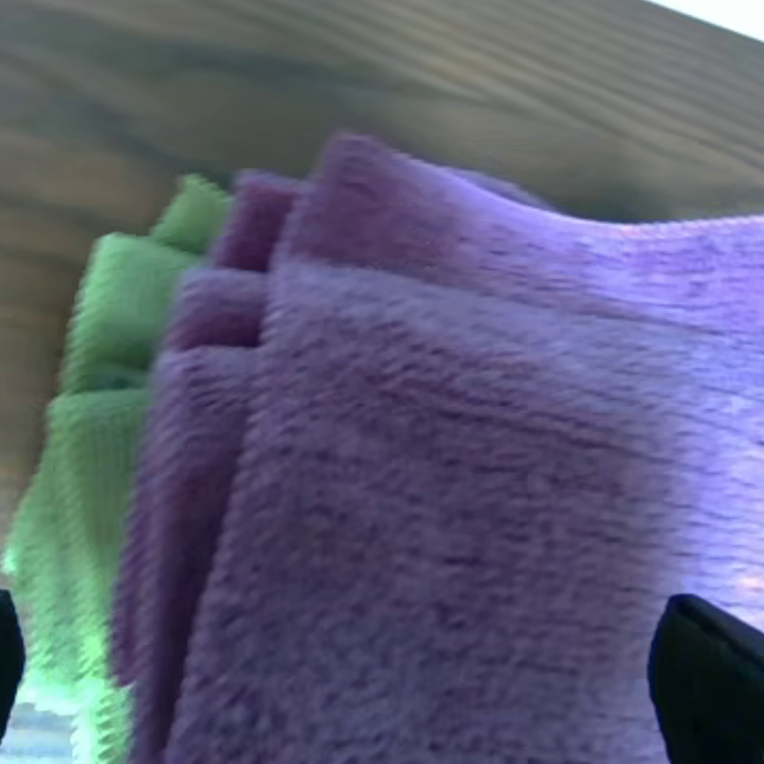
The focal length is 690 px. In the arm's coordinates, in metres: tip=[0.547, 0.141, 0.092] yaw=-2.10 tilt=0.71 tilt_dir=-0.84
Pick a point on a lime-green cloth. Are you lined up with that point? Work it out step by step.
Lime-green cloth: at (60, 552)
Going straight down, the gripper lands at: (232, 581)
Error right in the picture ≈ -0.040 m
Error up in the picture ≈ 0.008 m
Picture right, in the arm's axes = (cos(yaw), sin(yaw)) = (cos(-2.10), sin(-2.10)) = (-0.505, -0.863)
Picture up, in the arm's axes = (-sin(yaw), cos(yaw)) = (0.863, -0.505)
Move = error right × picture right + error up × picture up = -0.040 × (-0.505, -0.863) + 0.008 × (0.863, -0.505) = (0.027, 0.030) m
New position = tip + move = (0.547, 0.141) + (0.027, 0.030) = (0.574, 0.171) m
Length of the move = √(0.027² + 0.030²) = 0.040 m
Lined up (within 0.02 m)? 0.040 ≥ 0.02, so no
